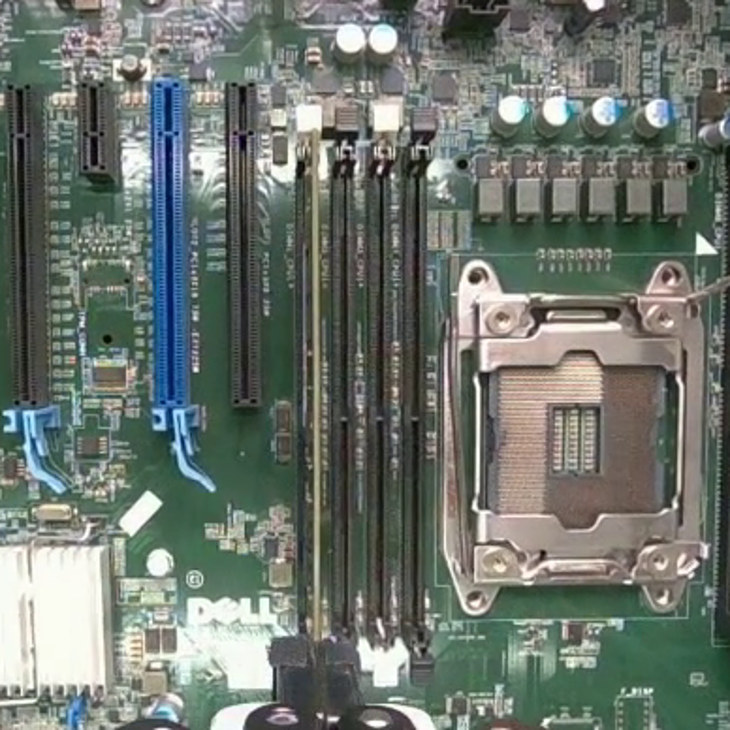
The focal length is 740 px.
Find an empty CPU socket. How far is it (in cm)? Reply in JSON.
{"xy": [576, 431], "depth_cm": 21.5}
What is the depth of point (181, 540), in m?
0.219
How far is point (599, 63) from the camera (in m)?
0.212
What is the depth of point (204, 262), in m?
0.215
